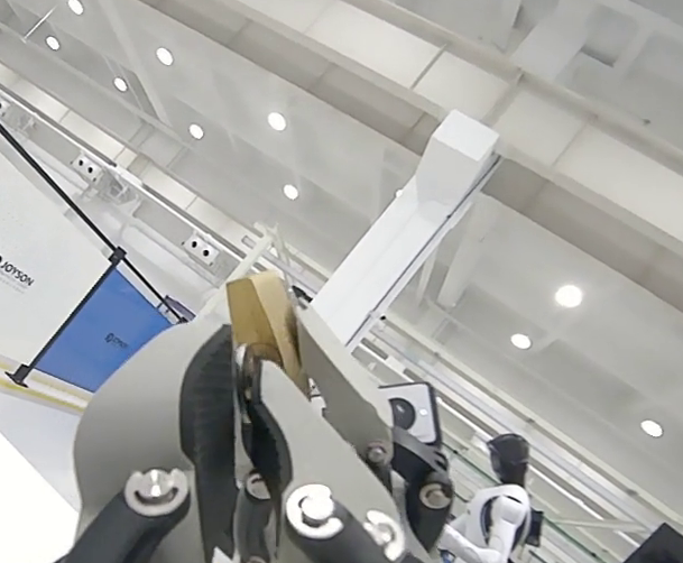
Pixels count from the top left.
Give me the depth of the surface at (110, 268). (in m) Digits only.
3.48

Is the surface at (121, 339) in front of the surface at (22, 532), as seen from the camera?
No.

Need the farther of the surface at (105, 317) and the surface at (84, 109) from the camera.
surface at (84, 109)

